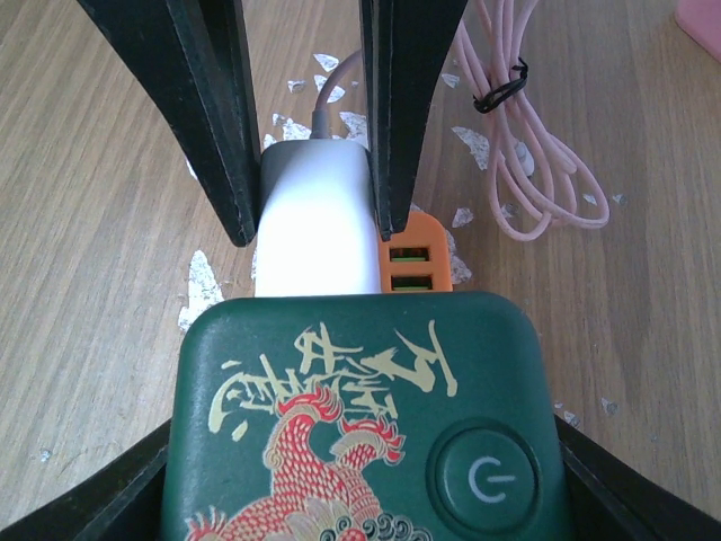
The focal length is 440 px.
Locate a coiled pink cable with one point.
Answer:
(541,158)

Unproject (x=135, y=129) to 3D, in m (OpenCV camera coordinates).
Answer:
(-0.097, -0.061, 0.187)

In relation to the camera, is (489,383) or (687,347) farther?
(687,347)

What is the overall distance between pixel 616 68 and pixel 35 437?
28.5cm

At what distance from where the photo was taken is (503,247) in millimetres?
174

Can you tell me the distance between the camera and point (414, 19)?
0.069 meters

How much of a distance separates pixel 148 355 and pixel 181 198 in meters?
0.063

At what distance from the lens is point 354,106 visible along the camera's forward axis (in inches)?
7.73

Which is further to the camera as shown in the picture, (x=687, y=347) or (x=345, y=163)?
(x=687, y=347)

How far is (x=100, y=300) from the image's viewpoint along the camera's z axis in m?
0.159

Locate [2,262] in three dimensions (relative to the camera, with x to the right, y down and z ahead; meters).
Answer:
(-0.134, -0.004, 0.163)

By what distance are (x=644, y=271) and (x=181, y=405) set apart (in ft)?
0.583

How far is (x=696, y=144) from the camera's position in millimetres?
197

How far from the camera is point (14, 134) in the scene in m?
0.183

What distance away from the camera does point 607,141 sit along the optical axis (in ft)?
0.641

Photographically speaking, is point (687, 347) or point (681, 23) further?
point (681, 23)

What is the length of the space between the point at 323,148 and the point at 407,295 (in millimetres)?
46

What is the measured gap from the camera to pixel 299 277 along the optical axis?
86mm

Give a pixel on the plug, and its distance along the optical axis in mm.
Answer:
[316, 220], 91 mm

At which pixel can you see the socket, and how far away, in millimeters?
[416,255], 140 millimeters
